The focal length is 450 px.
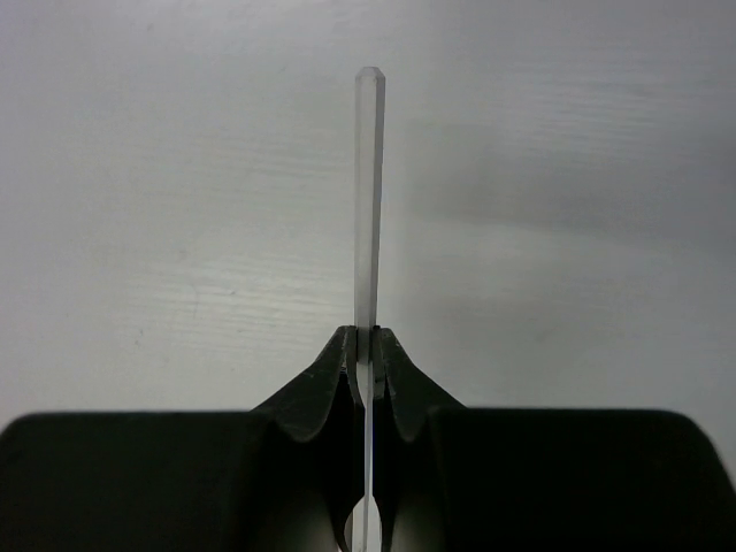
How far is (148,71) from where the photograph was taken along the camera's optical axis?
0.188 metres

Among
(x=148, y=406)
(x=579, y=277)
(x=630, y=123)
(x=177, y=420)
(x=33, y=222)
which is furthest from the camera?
(x=148, y=406)

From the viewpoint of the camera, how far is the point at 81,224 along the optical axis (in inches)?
8.56

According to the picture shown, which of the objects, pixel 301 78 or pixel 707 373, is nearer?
pixel 301 78

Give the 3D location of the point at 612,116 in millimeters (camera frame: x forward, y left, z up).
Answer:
(174, -96, 61)

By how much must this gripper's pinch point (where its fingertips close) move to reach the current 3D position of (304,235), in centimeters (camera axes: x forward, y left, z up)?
(5.7, 2.7, 3.8)

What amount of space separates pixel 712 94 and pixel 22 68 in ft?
0.917

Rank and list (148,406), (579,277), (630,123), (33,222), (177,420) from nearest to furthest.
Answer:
(177,420) < (630,123) < (579,277) < (33,222) < (148,406)

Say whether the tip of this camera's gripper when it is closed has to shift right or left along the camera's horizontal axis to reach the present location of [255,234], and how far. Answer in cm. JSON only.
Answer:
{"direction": "left", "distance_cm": 5.0}

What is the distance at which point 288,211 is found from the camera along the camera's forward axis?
0.203m

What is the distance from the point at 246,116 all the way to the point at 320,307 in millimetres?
92

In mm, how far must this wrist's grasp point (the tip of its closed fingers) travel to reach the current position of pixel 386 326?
70

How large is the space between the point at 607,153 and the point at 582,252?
4.2 cm

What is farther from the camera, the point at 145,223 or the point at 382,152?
the point at 145,223

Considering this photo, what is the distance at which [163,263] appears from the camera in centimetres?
22.0

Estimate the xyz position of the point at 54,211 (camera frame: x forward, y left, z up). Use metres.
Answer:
(0.216, 0.149, 0.030)

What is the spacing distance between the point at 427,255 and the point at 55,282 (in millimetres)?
189

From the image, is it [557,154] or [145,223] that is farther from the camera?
[145,223]

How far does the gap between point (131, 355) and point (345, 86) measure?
17.8 cm

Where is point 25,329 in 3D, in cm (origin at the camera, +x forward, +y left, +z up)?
(24.4, 18.4, -3.0)

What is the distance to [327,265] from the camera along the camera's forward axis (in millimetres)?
210

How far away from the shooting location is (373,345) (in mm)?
135

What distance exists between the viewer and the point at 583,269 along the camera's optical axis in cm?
19.7

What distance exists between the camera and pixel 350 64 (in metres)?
0.178

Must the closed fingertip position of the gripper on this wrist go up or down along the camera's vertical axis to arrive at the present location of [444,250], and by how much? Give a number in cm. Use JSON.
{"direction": "up", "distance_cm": 3.1}

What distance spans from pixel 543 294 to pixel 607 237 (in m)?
0.036

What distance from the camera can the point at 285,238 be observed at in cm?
20.8
